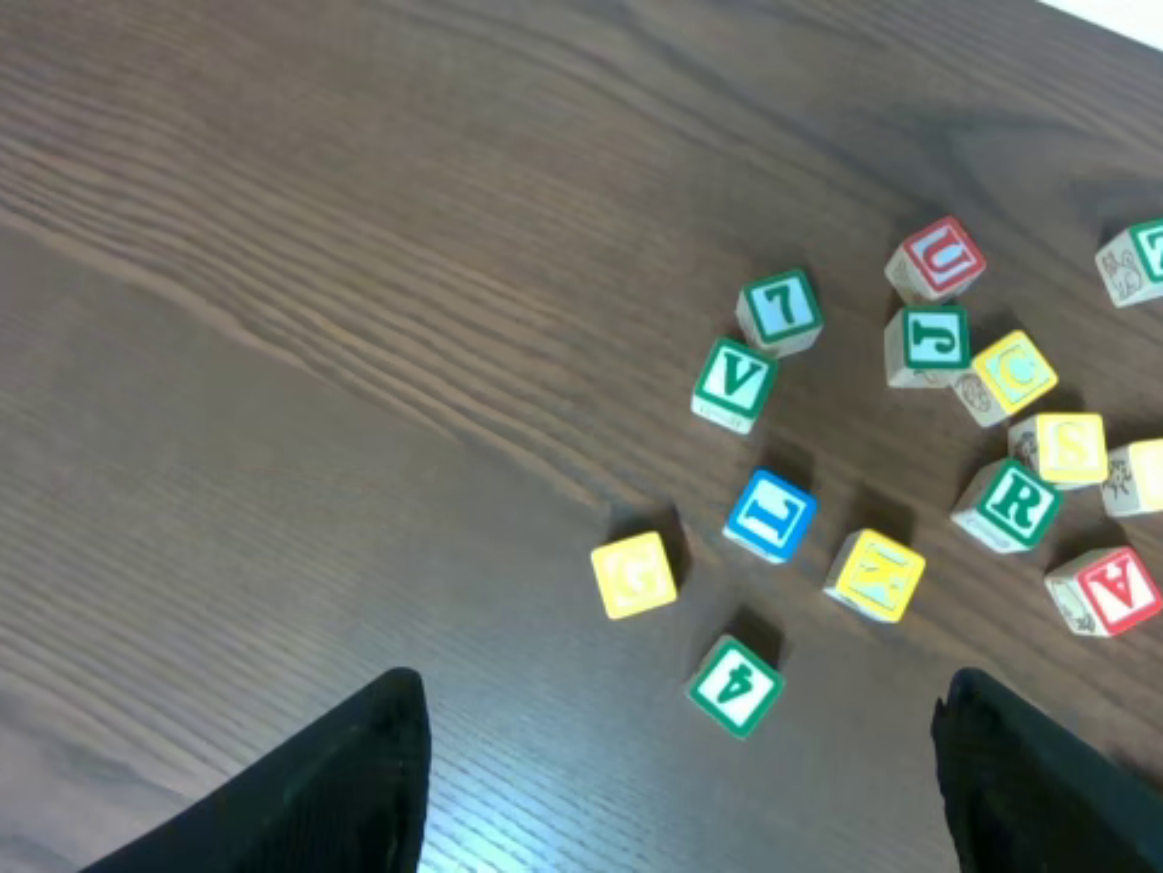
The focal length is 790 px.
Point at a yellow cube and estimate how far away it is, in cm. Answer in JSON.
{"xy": [636, 583], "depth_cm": 33.1}
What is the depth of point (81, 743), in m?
0.342
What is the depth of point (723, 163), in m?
0.403
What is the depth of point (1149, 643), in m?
0.357
